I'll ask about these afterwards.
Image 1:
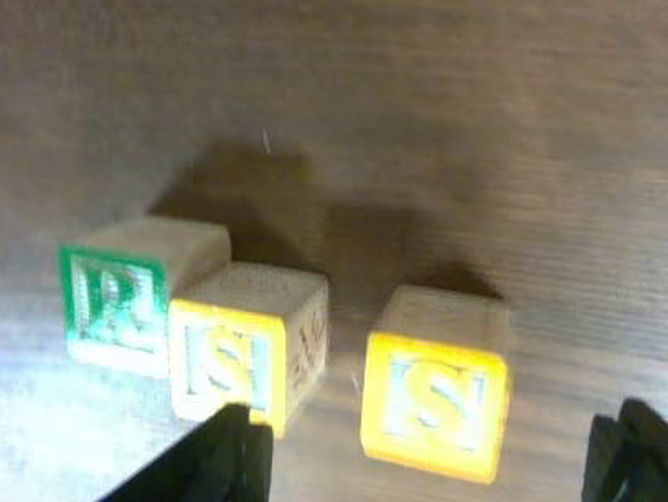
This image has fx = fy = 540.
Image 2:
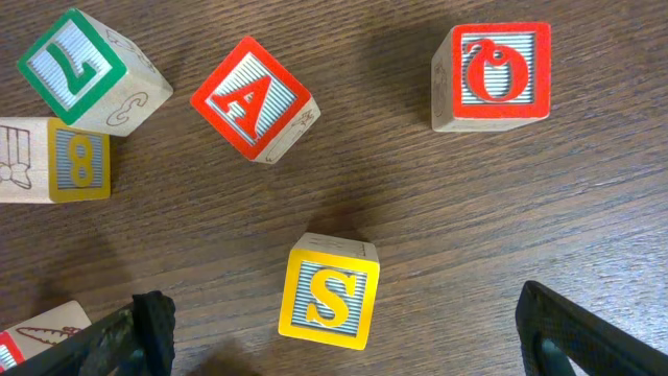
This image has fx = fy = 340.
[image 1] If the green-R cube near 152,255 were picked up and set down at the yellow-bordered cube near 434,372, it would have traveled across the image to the right.
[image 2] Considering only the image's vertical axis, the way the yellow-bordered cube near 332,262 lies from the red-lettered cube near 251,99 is down.
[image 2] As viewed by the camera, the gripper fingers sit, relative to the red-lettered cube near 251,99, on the right.
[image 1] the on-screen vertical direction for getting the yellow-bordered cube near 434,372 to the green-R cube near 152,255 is up
